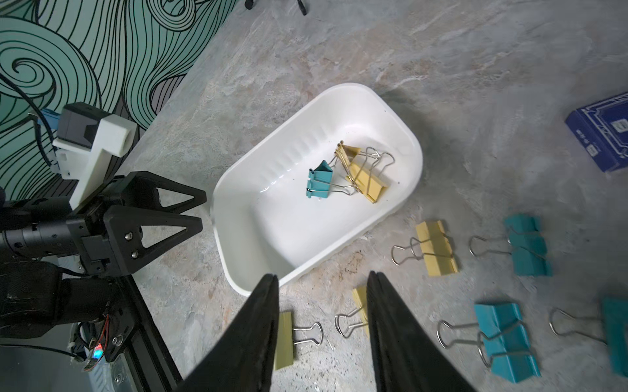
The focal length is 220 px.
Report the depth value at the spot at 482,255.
Around 214 mm.
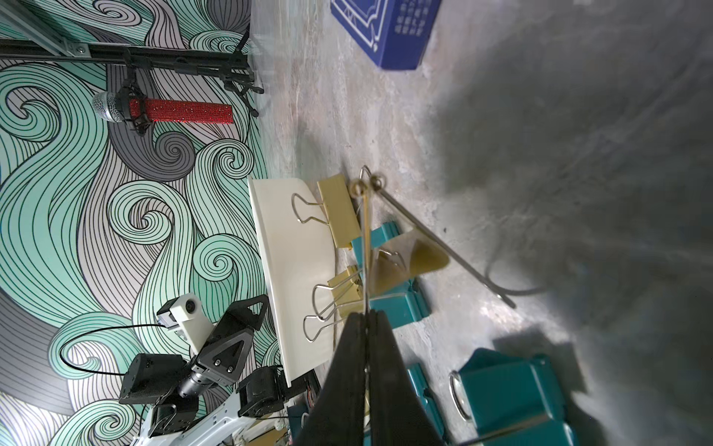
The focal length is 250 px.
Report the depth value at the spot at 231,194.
Around 810 mm.
